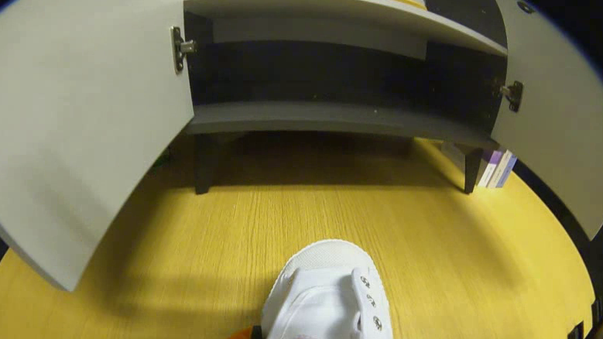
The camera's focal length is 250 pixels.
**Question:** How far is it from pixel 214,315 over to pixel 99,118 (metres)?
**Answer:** 0.210 m

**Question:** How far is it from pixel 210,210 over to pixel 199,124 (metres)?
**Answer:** 0.132 m

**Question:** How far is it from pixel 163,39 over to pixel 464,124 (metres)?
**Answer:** 0.448 m

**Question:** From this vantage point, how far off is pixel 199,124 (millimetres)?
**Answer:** 256 mm

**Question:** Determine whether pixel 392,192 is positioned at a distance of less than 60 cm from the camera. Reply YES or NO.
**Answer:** YES

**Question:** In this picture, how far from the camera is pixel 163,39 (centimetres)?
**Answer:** 17.4 cm

